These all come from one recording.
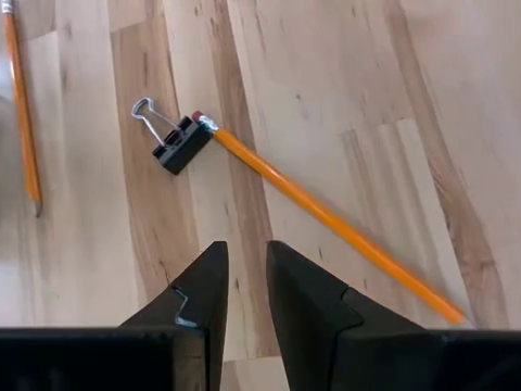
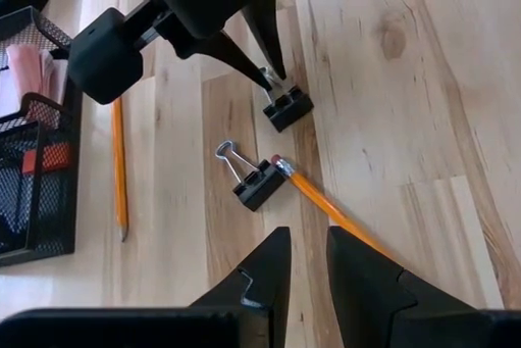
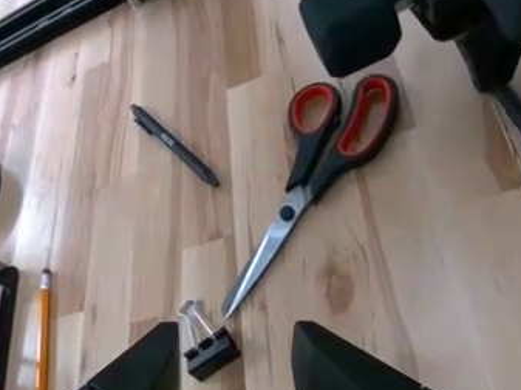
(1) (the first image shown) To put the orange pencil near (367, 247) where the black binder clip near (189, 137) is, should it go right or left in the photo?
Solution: Left.
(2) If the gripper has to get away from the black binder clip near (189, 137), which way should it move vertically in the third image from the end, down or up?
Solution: Down.
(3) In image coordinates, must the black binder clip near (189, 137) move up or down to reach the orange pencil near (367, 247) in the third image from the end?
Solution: Down.
